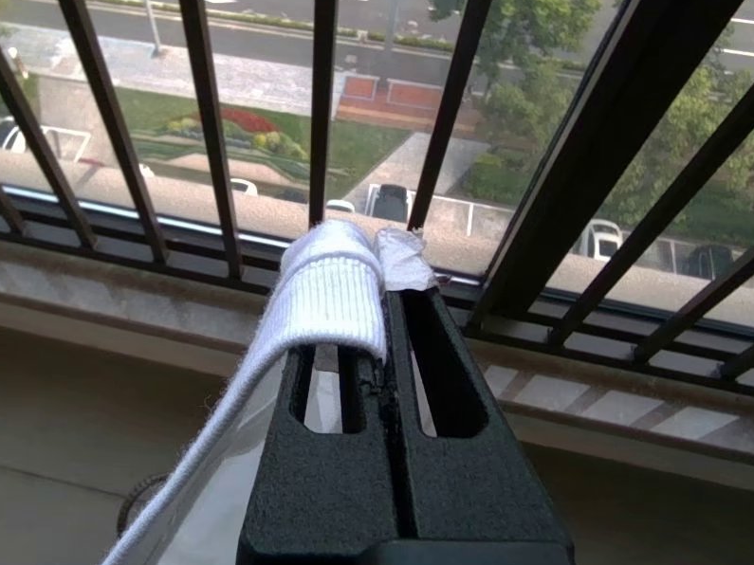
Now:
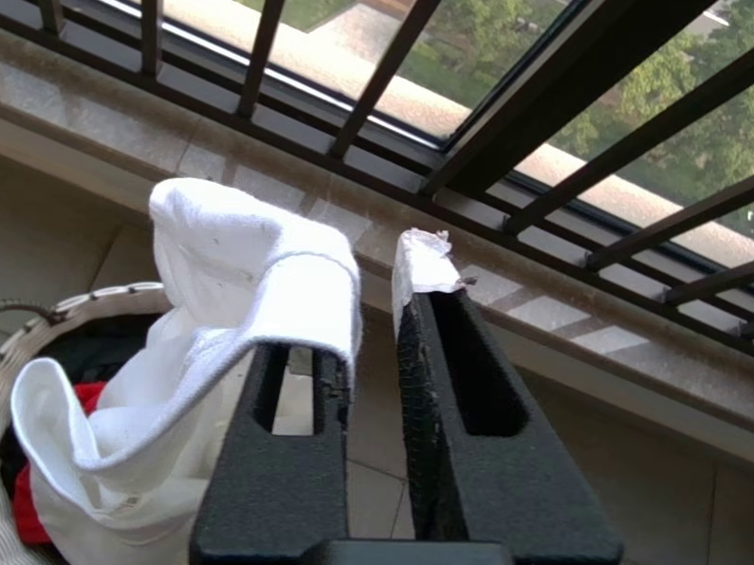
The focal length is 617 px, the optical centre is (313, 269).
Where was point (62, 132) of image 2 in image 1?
[177, 333]
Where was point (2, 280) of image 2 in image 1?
[145, 458]
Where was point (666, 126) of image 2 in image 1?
[638, 243]
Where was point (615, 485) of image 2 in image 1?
out of view
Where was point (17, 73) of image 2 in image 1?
[139, 295]
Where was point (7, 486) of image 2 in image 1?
out of view
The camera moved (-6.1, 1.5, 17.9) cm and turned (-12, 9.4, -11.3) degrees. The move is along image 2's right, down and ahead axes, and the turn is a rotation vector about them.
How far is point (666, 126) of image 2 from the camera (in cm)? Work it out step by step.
Match in image 1: (638, 243)
Lens distortion: small
With the camera's turn undone = (638, 243) rotated by (12, -9.4, 11.3) degrees = (534, 170)
Parallax in x = 534 - 666 = -132 px
Pixels from centre = 534 - 313 = 221 px
Depth = (focal length · move right - pixels from centre · move ahead) / parallax = (617 · (-6.1) - 221 · 17.9) / (-132) = (-3763.7 - 3955.9) / (-132) = -7719.6 / (-132) = 58.5 cm
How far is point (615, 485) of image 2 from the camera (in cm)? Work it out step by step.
Match in image 1: out of view, so can't triangulate
Depth by eye ≈ 118.9 cm
